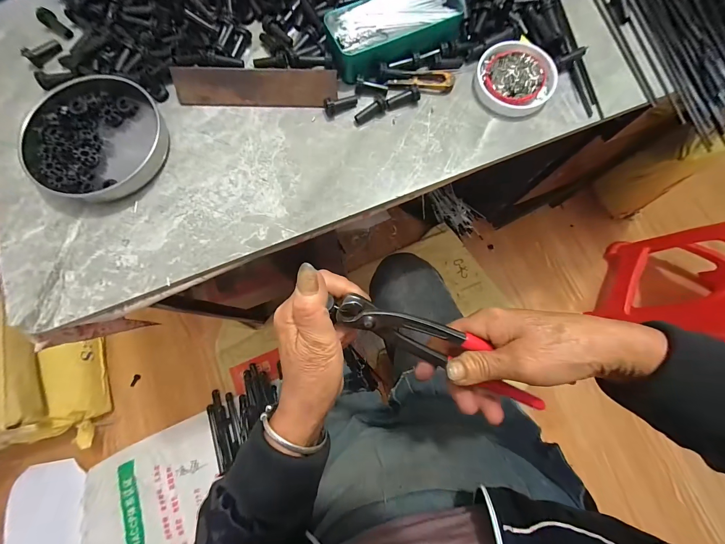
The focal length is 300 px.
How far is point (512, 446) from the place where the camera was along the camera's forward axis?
38.7 cm

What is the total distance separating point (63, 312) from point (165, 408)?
0.97 metres

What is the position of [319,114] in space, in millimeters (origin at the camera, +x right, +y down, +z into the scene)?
(-50, -184, 356)

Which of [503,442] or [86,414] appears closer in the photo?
[503,442]

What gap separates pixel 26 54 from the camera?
0.36 meters

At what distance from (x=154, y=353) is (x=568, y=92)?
1.35 metres

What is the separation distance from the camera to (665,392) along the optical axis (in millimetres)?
203

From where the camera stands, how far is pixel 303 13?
14.31 inches

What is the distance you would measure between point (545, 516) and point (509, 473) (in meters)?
0.13

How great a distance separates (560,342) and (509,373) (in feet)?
0.13

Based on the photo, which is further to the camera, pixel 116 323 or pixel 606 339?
pixel 116 323

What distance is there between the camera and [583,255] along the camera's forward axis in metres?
1.20

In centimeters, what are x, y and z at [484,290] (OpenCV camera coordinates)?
(43.2, 6.5, 107.8)

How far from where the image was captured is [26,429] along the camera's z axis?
0.80 metres

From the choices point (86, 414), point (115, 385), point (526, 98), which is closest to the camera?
point (526, 98)

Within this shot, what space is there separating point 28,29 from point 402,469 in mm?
691

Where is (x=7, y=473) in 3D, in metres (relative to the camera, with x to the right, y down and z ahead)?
(-1.240, 0.704, 1.063)

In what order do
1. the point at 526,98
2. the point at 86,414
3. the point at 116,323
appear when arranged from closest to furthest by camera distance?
the point at 526,98
the point at 116,323
the point at 86,414

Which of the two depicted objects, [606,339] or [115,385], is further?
[115,385]

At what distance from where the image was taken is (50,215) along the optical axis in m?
0.33

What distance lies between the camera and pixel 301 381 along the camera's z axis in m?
0.22

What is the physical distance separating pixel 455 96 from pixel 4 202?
1.720 feet

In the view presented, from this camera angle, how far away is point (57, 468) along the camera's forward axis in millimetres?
1043
